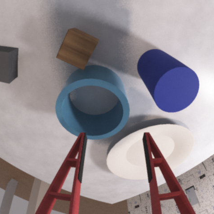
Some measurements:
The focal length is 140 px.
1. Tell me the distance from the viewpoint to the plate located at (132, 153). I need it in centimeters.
That's 28.7 centimeters.
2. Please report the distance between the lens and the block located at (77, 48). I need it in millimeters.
It's 139 millimeters away.
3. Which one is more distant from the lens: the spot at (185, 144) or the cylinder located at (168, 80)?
I'd go with the spot at (185, 144).
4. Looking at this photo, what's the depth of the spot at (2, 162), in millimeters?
Depth: 1934 millimeters.
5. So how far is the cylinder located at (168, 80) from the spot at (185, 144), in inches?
That's roughly 8.6 inches.
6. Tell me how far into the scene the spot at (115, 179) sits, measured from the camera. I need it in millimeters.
Estimated at 363 millimeters.
